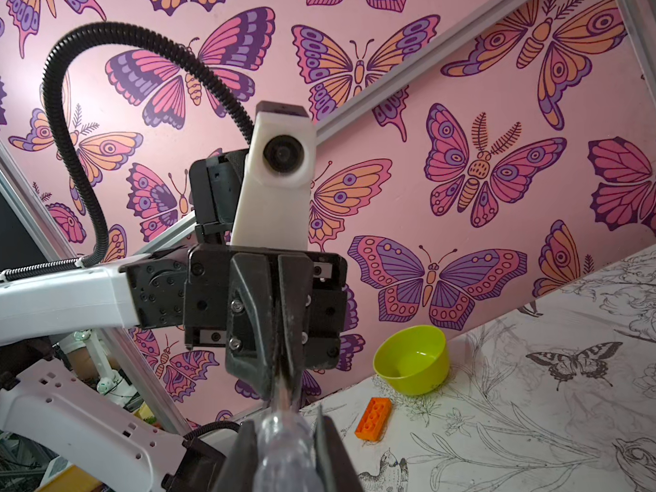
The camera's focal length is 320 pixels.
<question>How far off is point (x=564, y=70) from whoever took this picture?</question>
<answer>54.5 centimetres</answer>
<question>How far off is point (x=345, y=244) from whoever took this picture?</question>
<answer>60.4 centimetres</answer>
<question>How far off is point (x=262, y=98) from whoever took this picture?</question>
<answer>55.7 centimetres</answer>
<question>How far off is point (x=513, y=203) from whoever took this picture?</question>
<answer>58.6 centimetres</answer>
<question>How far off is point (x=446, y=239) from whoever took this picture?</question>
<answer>60.0 centimetres</answer>
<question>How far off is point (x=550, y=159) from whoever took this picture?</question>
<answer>57.1 centimetres</answer>
